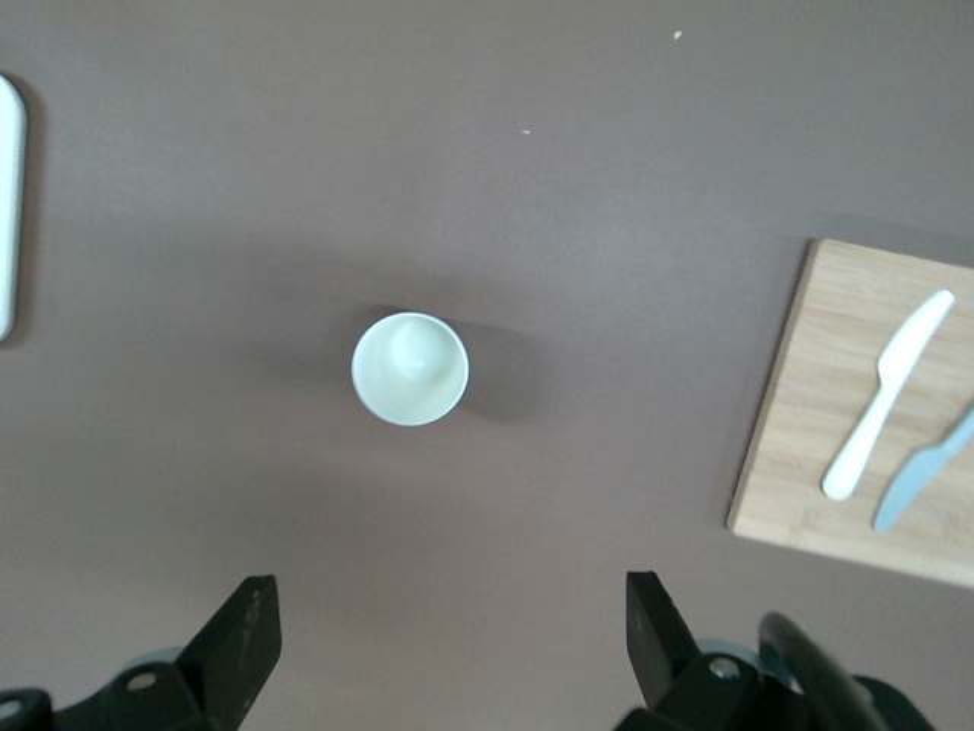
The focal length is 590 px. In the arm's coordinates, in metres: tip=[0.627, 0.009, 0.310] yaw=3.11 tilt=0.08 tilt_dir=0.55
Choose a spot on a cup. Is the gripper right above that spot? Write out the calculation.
Cup: pixel (411, 364)
Going straight down, the gripper lands at: (499, 381)
Error right in the picture: about -0.068 m
Error up in the picture: about 0.015 m
Picture right, in the arm's axes = (cos(yaw), sin(yaw)) = (cos(3.11), sin(3.11)) = (-1.000, 0.032)
Picture up, in the arm's axes = (-sin(yaw), cos(yaw)) = (-0.032, -1.000)
Move = error right * picture right + error up * picture up = -0.068 * (-1.000, 0.032) + 0.015 * (-0.032, -1.000) = (0.068, -0.017) m
Goal = tip + move = (0.627, 0.009) + (0.068, -0.017) = (0.695, -0.008) m
Distance to move = sqrt(0.068^2 + (-0.017)^2) = 0.070 m
Lined up (within 0.02 m)? 0.070 >= 0.02, so no
